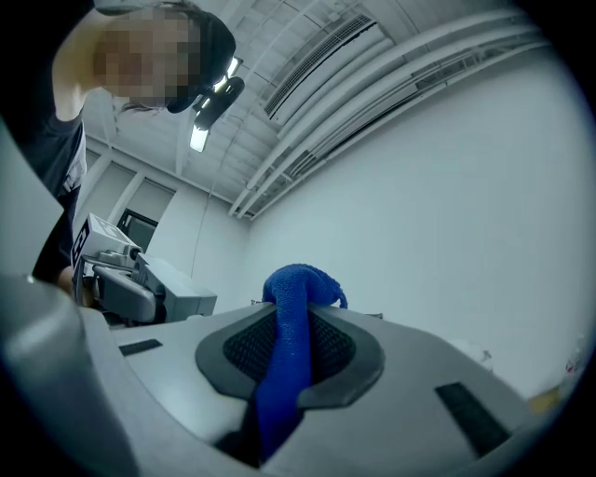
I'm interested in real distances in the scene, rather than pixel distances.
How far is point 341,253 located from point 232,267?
207.6 centimetres

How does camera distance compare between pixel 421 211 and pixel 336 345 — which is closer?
pixel 336 345

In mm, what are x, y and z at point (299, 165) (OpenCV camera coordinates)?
(44, -843, 1622)

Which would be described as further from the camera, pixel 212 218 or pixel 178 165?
pixel 212 218

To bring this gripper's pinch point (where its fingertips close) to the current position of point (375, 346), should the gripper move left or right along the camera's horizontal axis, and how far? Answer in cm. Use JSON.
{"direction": "right", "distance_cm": 4.8}

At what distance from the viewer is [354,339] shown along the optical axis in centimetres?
5.9

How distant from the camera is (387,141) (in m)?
0.895

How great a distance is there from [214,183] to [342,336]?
273.6 centimetres

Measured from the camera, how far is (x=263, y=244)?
1.985m

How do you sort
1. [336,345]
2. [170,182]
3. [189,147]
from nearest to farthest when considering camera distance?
[336,345], [189,147], [170,182]

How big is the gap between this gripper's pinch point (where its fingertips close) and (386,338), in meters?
0.074

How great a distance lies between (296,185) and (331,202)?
31.83 inches

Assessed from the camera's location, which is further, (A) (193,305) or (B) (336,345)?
(A) (193,305)

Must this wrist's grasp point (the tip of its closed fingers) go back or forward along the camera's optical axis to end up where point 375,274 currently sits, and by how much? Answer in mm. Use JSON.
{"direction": "forward", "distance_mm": 583}

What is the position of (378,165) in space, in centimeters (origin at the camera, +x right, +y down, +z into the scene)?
(62.2, -51.9, 91.0)

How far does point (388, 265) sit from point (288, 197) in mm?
1540

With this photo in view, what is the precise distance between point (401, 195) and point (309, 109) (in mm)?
1052

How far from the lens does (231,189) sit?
2452 millimetres

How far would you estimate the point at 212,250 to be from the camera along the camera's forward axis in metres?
2.243

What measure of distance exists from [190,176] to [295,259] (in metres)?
2.419

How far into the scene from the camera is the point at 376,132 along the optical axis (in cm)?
101.4

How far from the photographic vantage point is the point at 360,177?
3.327 feet

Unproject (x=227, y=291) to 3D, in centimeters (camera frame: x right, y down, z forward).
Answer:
(-116.3, 97.1, 218.1)

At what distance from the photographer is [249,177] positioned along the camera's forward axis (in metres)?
2.184

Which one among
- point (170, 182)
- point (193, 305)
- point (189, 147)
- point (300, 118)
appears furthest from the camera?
point (170, 182)

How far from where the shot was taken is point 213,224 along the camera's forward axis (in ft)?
7.745

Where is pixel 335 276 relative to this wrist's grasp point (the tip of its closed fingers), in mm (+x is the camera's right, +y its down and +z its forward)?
(270, 223, 784)
